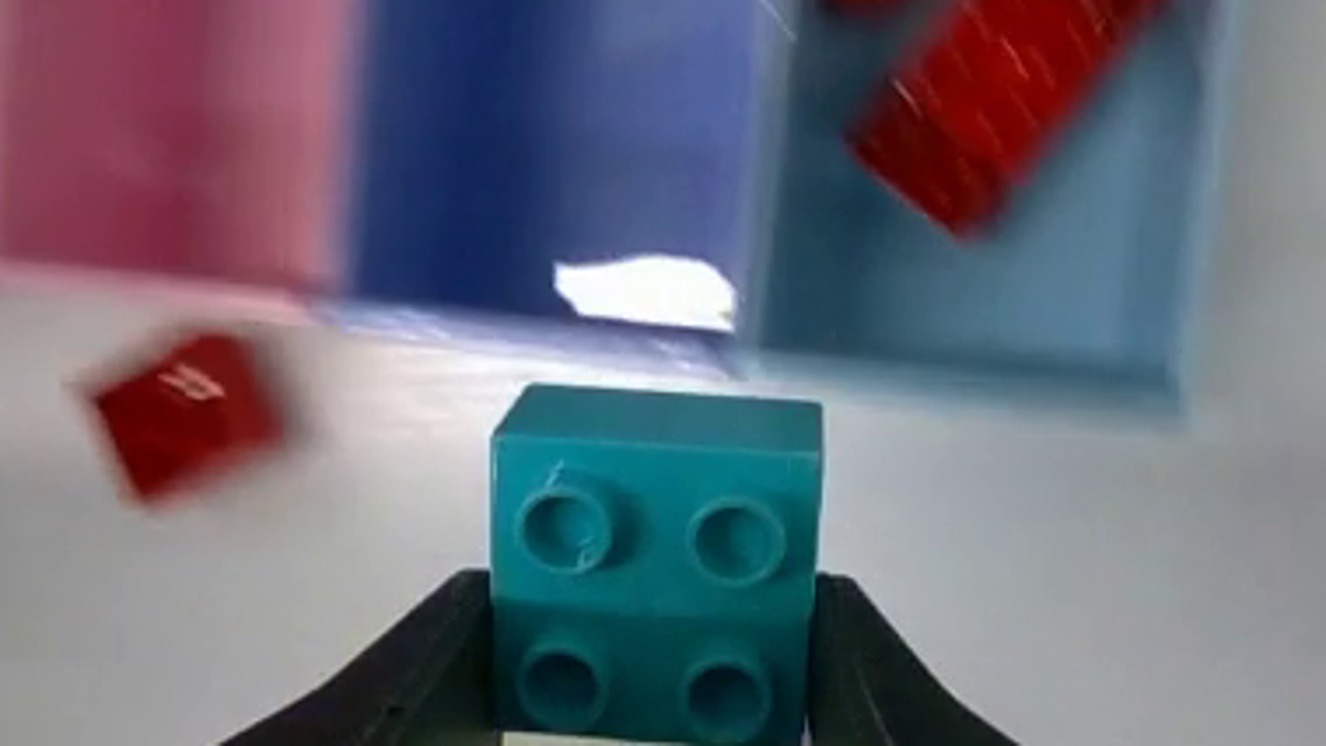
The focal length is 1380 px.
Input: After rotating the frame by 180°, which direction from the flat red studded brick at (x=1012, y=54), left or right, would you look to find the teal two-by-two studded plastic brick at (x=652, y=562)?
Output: right
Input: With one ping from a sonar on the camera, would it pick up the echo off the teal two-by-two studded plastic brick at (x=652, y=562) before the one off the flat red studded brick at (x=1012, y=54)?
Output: yes
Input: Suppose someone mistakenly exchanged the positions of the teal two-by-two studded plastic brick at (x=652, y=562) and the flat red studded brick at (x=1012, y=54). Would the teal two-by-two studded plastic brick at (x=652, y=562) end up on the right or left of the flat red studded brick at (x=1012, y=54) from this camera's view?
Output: right
